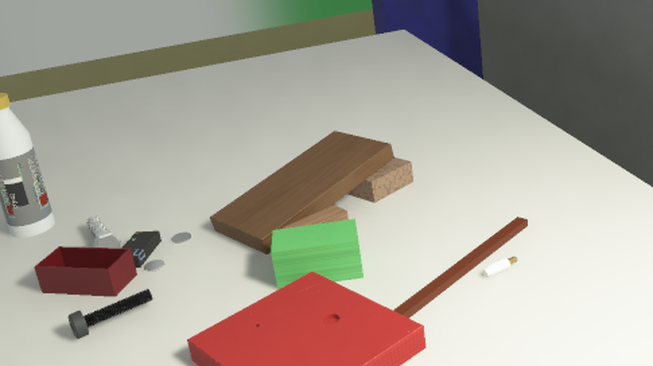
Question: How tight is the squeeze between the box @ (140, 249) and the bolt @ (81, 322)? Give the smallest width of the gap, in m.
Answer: about 0.07 m

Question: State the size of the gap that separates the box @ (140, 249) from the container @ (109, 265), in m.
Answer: about 0.01 m

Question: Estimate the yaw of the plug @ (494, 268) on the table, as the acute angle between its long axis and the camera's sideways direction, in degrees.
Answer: about 30 deg

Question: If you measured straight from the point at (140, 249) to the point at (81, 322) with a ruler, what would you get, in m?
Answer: about 0.14 m

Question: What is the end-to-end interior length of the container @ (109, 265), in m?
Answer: about 0.08 m

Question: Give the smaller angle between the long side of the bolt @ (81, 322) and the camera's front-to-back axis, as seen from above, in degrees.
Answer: about 60 deg

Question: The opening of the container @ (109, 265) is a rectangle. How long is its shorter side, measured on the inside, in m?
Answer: about 0.04 m

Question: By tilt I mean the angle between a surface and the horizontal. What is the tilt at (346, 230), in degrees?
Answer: about 0 deg

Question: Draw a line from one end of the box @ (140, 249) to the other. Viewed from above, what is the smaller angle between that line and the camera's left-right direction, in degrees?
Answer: about 79 deg

